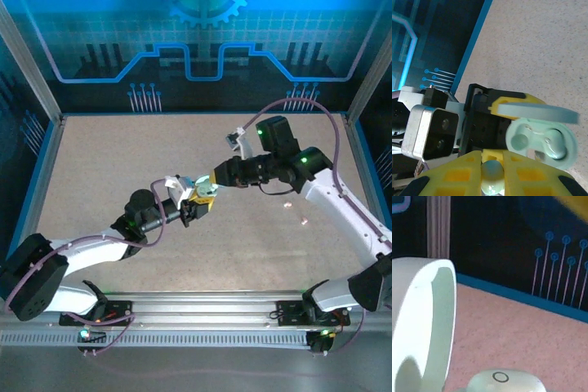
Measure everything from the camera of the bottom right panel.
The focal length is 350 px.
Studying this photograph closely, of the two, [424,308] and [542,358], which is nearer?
[424,308]

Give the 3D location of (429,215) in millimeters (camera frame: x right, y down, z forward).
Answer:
(-136, -178, 818)

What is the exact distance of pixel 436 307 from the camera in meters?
0.093

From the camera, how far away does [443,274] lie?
8.5cm

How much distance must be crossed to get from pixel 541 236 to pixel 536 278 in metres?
0.090

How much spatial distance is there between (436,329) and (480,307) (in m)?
0.582

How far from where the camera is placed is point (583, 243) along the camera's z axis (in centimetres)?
67.7

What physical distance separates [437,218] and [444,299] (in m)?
0.755

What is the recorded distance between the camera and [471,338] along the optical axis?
1.858 ft

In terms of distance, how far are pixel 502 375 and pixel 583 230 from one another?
2.051 ft

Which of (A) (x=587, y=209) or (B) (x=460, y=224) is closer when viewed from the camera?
(A) (x=587, y=209)

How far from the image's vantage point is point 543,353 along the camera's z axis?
537 millimetres

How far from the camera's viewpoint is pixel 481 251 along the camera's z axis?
0.814 metres

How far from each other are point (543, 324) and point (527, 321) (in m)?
0.030

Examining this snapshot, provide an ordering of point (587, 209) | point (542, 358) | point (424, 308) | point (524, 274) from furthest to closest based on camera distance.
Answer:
point (524, 274), point (542, 358), point (424, 308), point (587, 209)

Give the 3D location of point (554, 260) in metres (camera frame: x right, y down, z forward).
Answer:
(0.135, -0.069, 0.720)

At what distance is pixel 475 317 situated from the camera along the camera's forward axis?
63.5 centimetres

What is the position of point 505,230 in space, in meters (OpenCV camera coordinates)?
(0.034, -0.136, 0.763)

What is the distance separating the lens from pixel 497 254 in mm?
790

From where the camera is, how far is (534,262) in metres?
0.747

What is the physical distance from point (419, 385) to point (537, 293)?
26.95 inches

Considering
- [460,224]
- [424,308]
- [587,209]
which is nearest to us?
[587,209]
